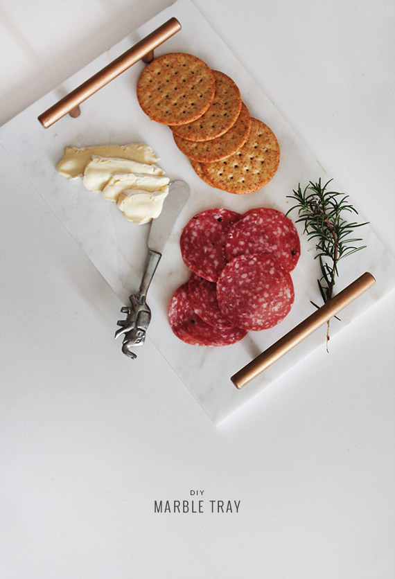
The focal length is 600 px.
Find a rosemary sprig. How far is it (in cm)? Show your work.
Position in the image: (327, 231)
Endpoints: (319, 180), (327, 349)
Apparent size = sqrt((327 - 319)^2 + (349 - 180)^2) = 169 px
Physical size ≈ 13.8 cm
Distance from the camera = focal length * physical size / apparent size = 600 * 13.8 / 169 = 49.0 cm
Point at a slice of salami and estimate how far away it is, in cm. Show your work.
Position in the image: (197, 325)
Endpoints: (169, 305), (229, 344)
Apparent size = sqrt((229 - 169)^2 + (344 - 305)^2) = 72 px
Physical size ≈ 5.9 cm
Distance from the camera = focal length * physical size / apparent size = 600 * 5.9 / 72 = 49.2 cm
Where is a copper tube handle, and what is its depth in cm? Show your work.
Position in the image: (110, 73)
Endpoints: (41, 123), (178, 22)
Apparent size = sqrt((178 - 41)^2 + (123 - 22)^2) = 170 px
Physical size ≈ 12.8 cm
Distance from the camera = focal length * physical size / apparent size = 600 * 12.8 / 170 = 45.2 cm
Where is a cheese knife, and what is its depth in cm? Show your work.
Position in the image: (152, 261)
Endpoints: (125, 354), (179, 181)
Apparent size = sqrt((179 - 125)^2 + (354 - 181)^2) = 181 px
Physical size ≈ 14.8 cm
Distance from the camera = focal length * physical size / apparent size = 600 * 14.8 / 181 = 49.1 cm
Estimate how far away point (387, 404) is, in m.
0.524
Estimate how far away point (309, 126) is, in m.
0.515
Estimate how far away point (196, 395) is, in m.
0.503
